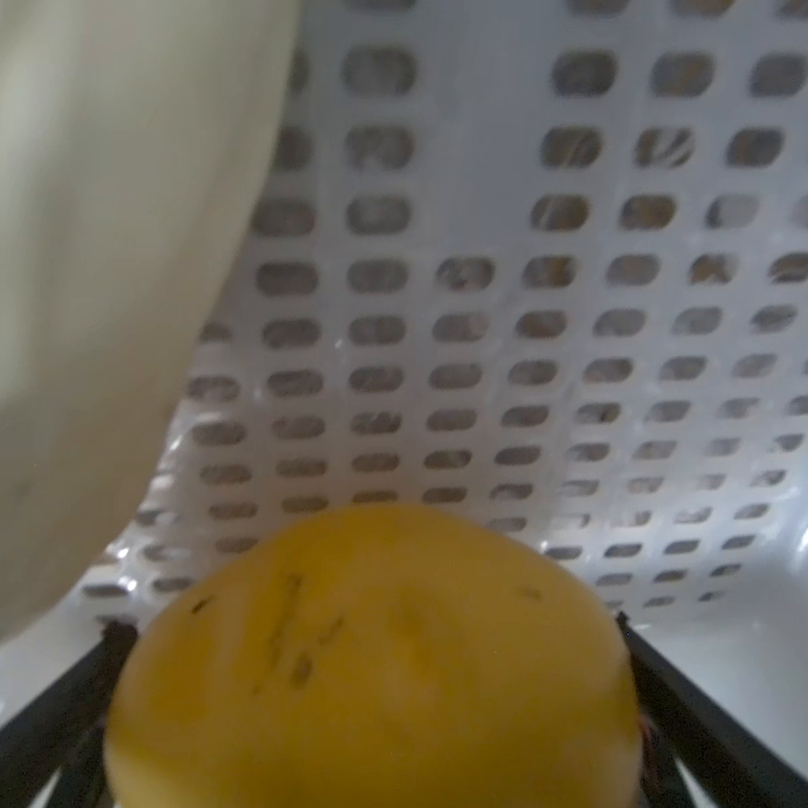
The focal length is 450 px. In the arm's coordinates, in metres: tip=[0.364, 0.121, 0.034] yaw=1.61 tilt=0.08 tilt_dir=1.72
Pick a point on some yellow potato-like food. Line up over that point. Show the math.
Yellow potato-like food: at (328, 624)
Spot straight below the gripper: (360, 582)
Offset right in the picture ≈ -0.007 m
Offset up in the picture ≈ 0.026 m (measured parallel to the ground, though from here the point appears below the landing spot)
Picture right, in the arm's axes = (cos(yaw), sin(yaw)) = (cos(1.61), sin(1.61)) = (-0.039, 0.999)
Picture up, in the arm's axes = (-sin(yaw), cos(yaw)) = (-0.999, -0.039)
Move = offset right × picture right + offset up × picture up = -0.007 × (-0.039, 0.999) + 0.026 × (-0.999, -0.039) = (-0.026, -0.008) m
Target = tip + move = (0.364, 0.121) + (-0.026, -0.008) = (0.338, 0.113) m
Distance to move = √((-0.026)² + (-0.008)²) = 0.027 m
Already lined up (within 0.02 m)? 0.027 ≥ 0.02, so no
